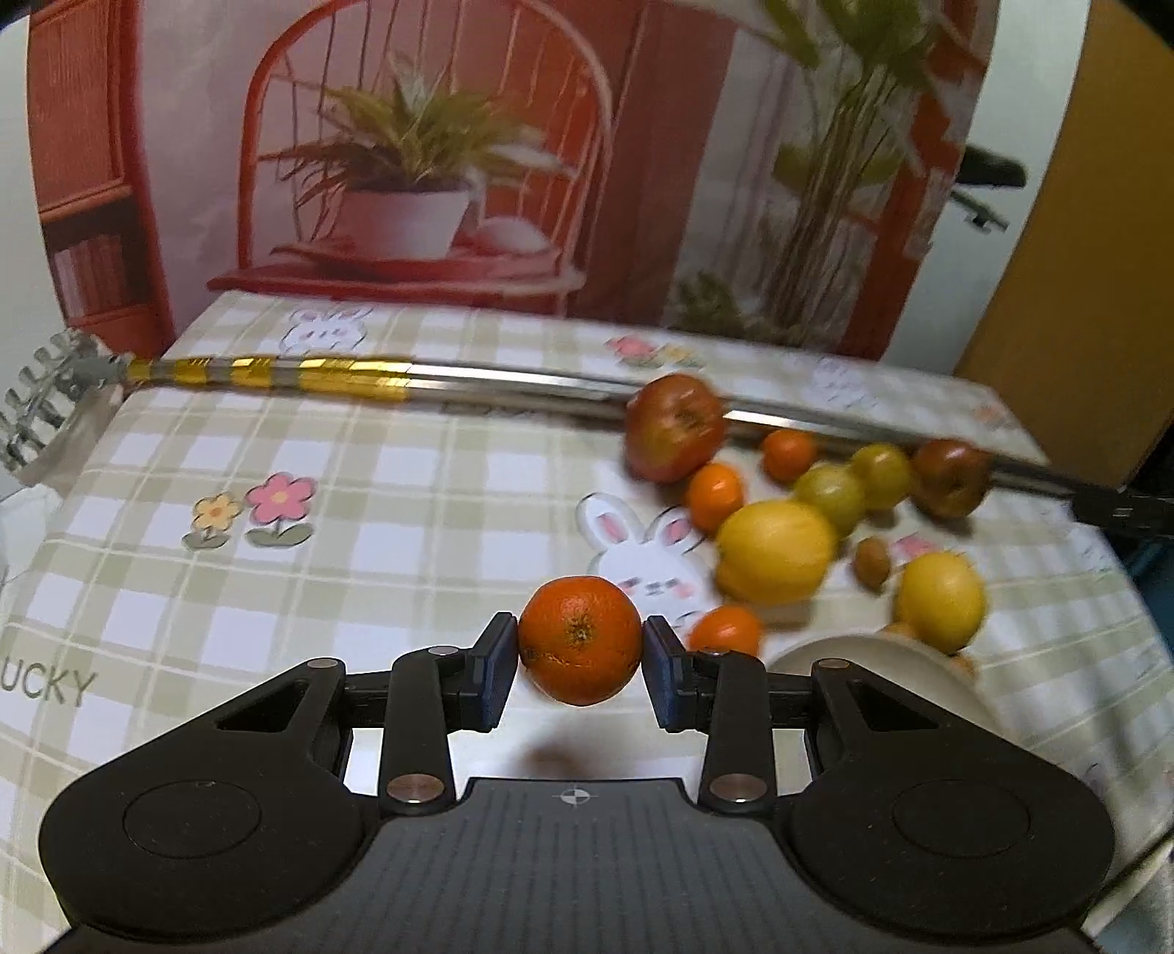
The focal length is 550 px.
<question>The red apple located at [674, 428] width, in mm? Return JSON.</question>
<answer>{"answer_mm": 58}</answer>
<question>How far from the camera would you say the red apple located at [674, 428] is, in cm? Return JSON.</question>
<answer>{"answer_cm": 29.4}</answer>
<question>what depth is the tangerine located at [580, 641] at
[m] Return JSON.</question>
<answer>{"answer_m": 0.140}</answer>
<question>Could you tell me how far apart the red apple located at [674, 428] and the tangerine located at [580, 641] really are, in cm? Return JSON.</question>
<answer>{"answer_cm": 17.9}</answer>
